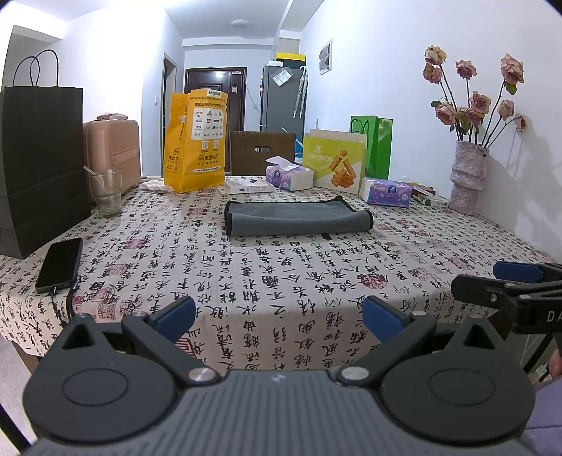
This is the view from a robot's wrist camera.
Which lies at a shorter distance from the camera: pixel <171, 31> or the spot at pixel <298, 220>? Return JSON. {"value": "spot at pixel <298, 220>"}
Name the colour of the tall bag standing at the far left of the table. Black
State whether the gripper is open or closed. The gripper is open.
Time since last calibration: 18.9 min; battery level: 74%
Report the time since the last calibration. 18.9 min
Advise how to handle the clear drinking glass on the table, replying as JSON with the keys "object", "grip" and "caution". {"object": "clear drinking glass", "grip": "hold gently around the sides and keep it upright", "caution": "it may break and has something standing in it, so move it slowly"}
